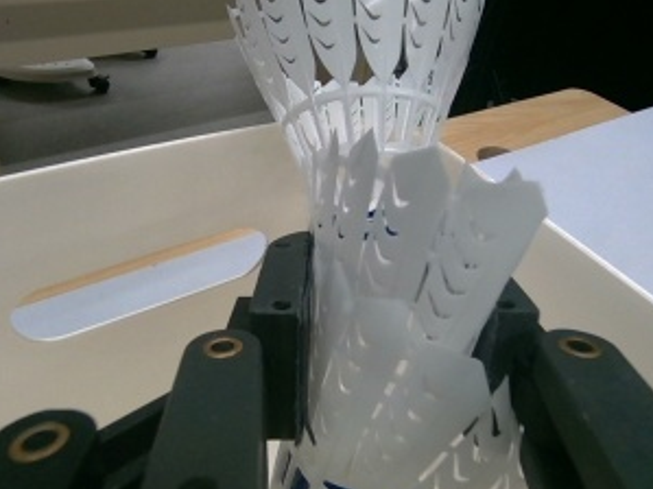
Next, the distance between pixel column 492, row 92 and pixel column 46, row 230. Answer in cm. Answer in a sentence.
The real-world distance between pixel column 492, row 92 and pixel column 46, row 230 is approximately 156.2 centimetres.
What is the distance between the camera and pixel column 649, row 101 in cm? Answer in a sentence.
The photo places pixel column 649, row 101 at a depth of 122.1 centimetres.
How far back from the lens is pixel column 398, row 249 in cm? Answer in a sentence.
Seen from the camera, pixel column 398, row 249 lies at a depth of 7.4 centimetres.
